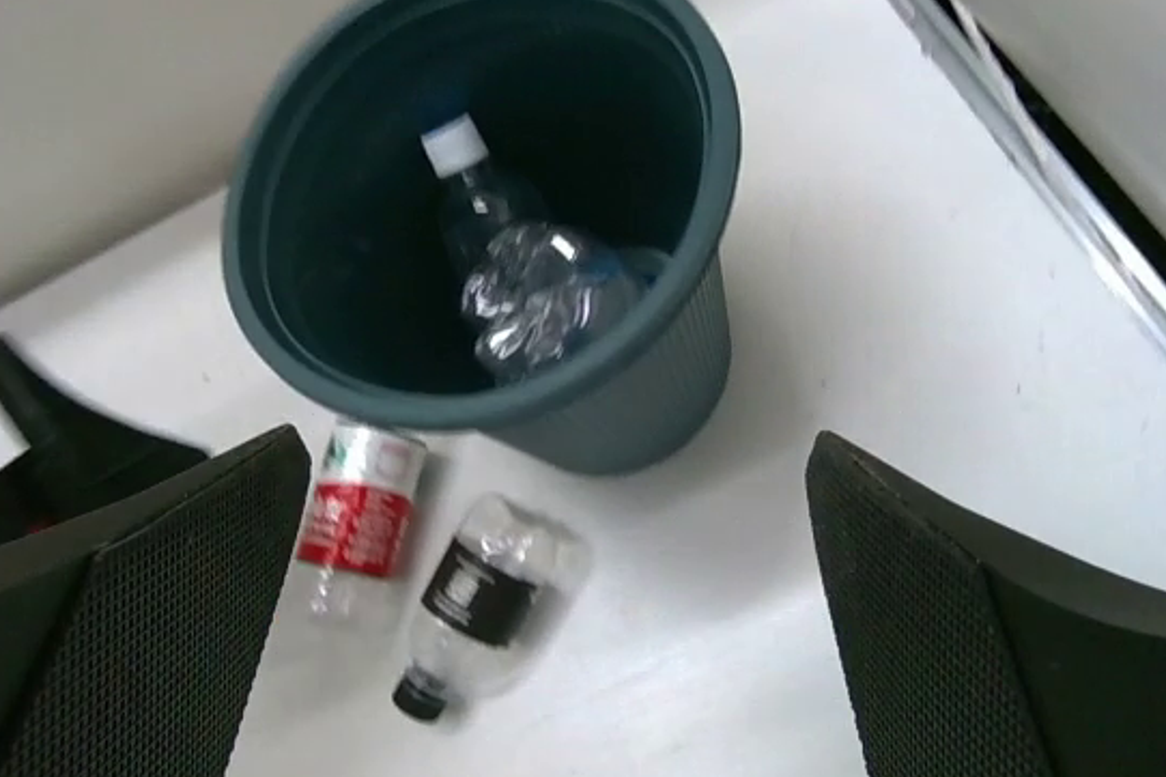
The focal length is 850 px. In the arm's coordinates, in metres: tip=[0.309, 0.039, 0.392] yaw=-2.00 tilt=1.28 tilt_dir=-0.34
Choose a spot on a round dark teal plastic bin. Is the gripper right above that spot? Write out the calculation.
Round dark teal plastic bin: pixel (586, 69)
Where the gripper would land: (762, 617)
Offset right in the picture ~ -0.053 m
Offset up in the picture ~ 0.247 m
Picture right, in the arm's axes = (cos(yaw), sin(yaw)) = (cos(-2.00), sin(-2.00)) = (-0.416, -0.909)
Picture up, in the arm's axes = (-sin(yaw), cos(yaw)) = (0.909, -0.416)
Move = offset right * picture right + offset up * picture up = -0.053 * (-0.416, -0.909) + 0.247 * (0.909, -0.416) = (0.247, -0.055) m
New position = tip + move = (0.309, 0.039) + (0.247, -0.055) = (0.556, -0.016) m
Distance to move = sqrt(0.247**2 + (-0.055)**2) = 0.253 m
Lined up (within 0.02 m)? 0.253 >= 0.02, so no
